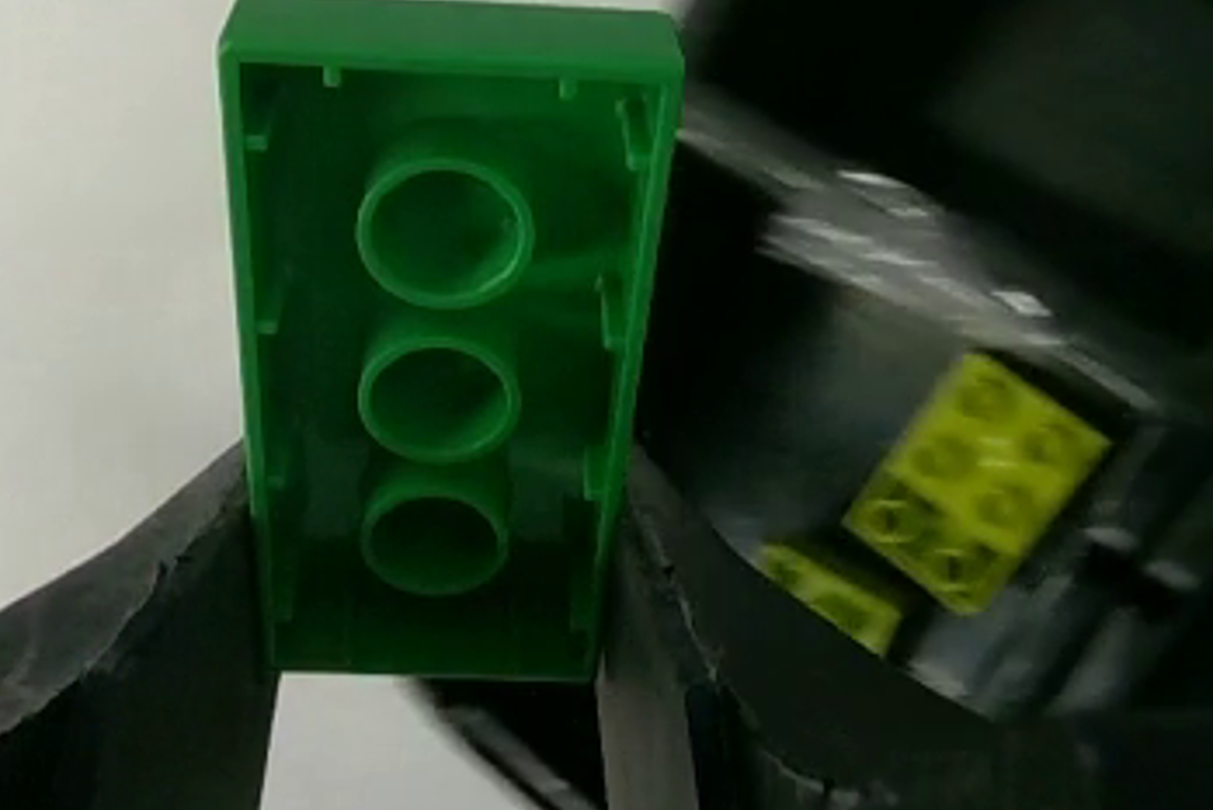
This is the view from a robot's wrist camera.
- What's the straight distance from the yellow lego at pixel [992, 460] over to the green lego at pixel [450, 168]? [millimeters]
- 214 mm
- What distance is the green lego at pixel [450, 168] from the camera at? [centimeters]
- 10.6 cm
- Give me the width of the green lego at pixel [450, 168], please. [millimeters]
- 32 mm
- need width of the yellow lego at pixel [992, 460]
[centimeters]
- 3.4 cm
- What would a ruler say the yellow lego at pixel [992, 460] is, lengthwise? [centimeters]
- 4.9 cm
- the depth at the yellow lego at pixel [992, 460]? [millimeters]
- 285 mm
